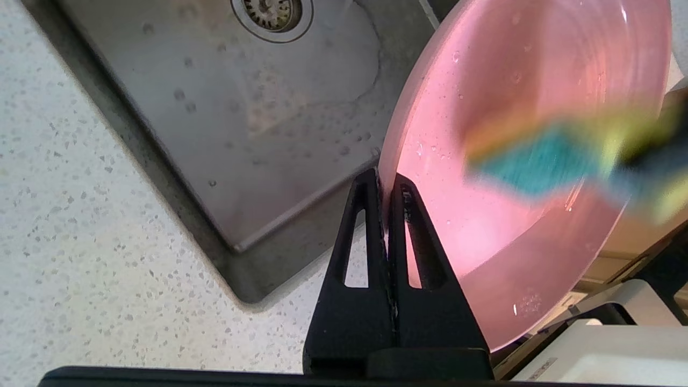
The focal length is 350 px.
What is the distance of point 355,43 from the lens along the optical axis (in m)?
0.536

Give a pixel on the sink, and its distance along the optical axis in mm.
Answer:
[242,124], 463 mm

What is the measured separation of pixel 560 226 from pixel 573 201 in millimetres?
18

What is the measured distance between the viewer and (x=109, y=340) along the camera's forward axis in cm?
22.8

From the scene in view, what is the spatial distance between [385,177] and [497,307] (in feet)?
0.445

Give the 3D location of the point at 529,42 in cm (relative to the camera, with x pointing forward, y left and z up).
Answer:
(17.6, -9.4, 8.0)

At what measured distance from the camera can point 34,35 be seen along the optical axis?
0.220 meters

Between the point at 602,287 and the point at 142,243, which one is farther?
the point at 602,287

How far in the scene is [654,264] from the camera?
42.8 cm

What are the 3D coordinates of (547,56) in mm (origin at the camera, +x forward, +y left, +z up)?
(187, -110, 77)

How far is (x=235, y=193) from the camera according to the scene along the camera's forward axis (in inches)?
18.02

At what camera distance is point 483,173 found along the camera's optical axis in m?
0.196

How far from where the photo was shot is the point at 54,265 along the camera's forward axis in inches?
8.70

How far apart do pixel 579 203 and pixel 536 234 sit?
3.3 cm

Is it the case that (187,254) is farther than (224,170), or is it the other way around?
(224,170)

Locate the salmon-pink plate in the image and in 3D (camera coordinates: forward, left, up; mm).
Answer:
(511, 107), at (189, -91, 50)

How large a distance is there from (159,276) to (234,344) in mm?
73

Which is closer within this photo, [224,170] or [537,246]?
[537,246]

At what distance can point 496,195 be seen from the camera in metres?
0.207
